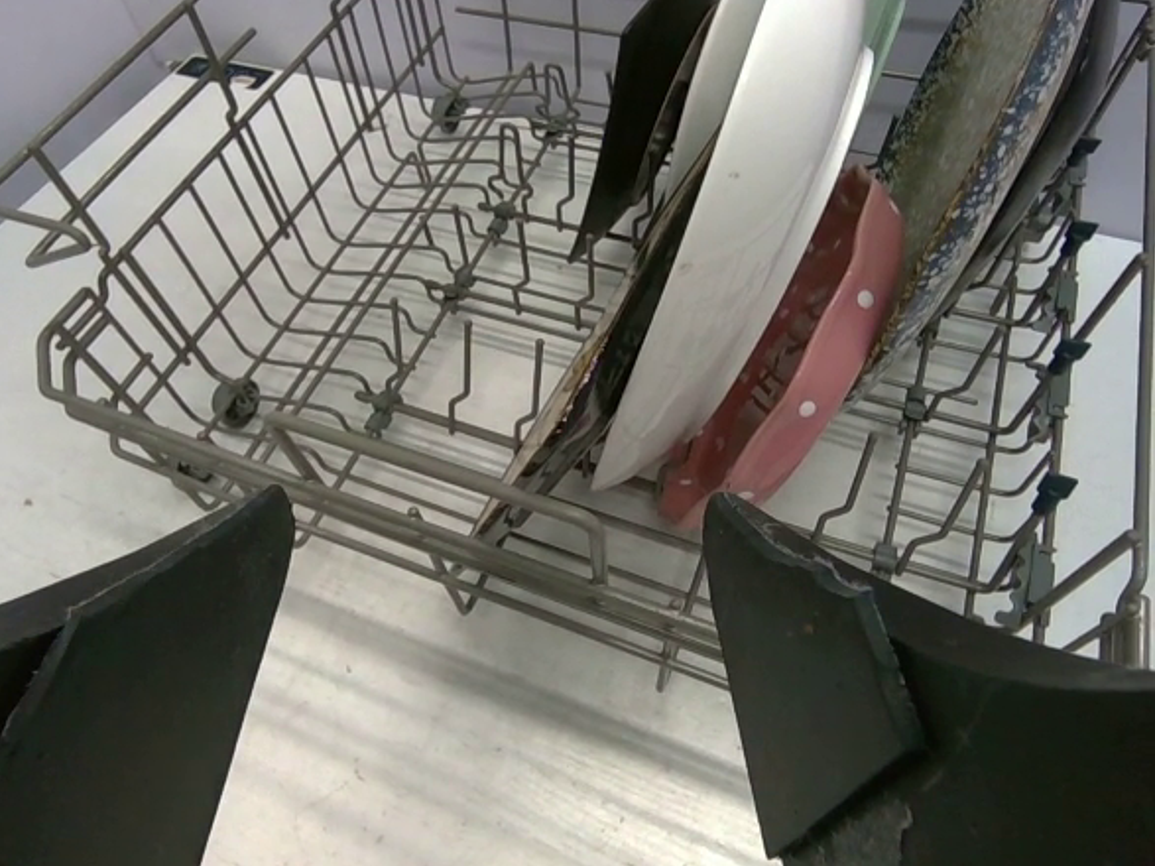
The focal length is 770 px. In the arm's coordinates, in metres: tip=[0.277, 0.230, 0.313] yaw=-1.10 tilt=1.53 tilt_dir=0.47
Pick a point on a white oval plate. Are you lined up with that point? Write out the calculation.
White oval plate: pixel (752, 225)
Going straight down, the gripper lands at: (583, 810)
Error right in the picture ~ 0.066 m
Error up in the picture ~ 0.095 m
Picture right, in the arm's axes = (cos(yaw), sin(yaw)) = (cos(-1.10), sin(-1.10)) = (0.454, -0.891)
Picture up, in the arm's axes = (-sin(yaw), cos(yaw)) = (0.891, 0.454)
Move = error right * picture right + error up * picture up = 0.066 * (0.454, -0.891) + 0.095 * (0.891, 0.454) = (0.115, -0.016) m
New position = tip + move = (0.277, 0.230) + (0.115, -0.016) = (0.392, 0.214) m
Distance to move = sqrt(0.115**2 + (-0.016)**2) = 0.116 m
Lined up (within 0.02 m)? 0.116 >= 0.02, so no
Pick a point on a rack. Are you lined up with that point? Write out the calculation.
Rack: pixel (345, 309)
Going straight down, the gripper lands at: (583, 810)
Error right in the picture ~ -0.156 m
Error up in the picture ~ 0.323 m
Picture right, in the arm's axes = (cos(yaw), sin(yaw)) = (cos(-1.10), sin(-1.10)) = (0.454, -0.891)
Picture up, in the arm's axes = (-sin(yaw), cos(yaw)) = (0.891, 0.454)
Move = error right * picture right + error up * picture up = -0.156 * (0.454, -0.891) + 0.323 * (0.891, 0.454) = (0.217, 0.286) m
New position = tip + move = (0.277, 0.230) + (0.217, 0.286) = (0.494, 0.516) m
Distance to move = sqrt(0.217**2 + 0.286**2) = 0.359 m
Lined up (within 0.02 m)? 0.359 >= 0.02, so no
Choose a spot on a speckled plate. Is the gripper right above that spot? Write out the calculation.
Speckled plate: pixel (788, 394)
Going straight down, the gripper lands at: (583, 810)
Error right in the picture ~ 0.093 m
Error up in the picture ~ 0.111 m
Picture right, in the arm's axes = (cos(yaw), sin(yaw)) = (cos(-1.10), sin(-1.10)) = (0.454, -0.891)
Picture up, in the arm's axes = (-sin(yaw), cos(yaw)) = (0.891, 0.454)
Move = error right * picture right + error up * picture up = 0.093 * (0.454, -0.891) + 0.111 * (0.891, 0.454) = (0.141, -0.032) m
New position = tip + move = (0.277, 0.230) + (0.141, -0.032) = (0.418, 0.198) m
Distance to move = sqrt(0.141**2 + (-0.032)**2) = 0.145 m
Lined up (within 0.02 m)? 0.145 >= 0.02, so no
